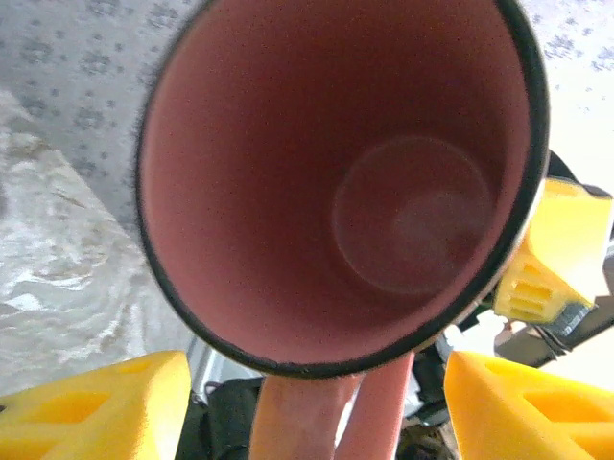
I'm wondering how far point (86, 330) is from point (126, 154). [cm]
Close to 31cm.

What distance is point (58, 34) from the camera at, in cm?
Looks like 56cm.

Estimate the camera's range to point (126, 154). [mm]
It's 628mm away.

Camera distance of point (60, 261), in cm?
Roughly 45cm from the viewpoint.

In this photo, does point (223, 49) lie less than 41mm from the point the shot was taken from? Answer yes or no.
No.

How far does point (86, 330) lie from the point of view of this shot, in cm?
Close to 44cm.

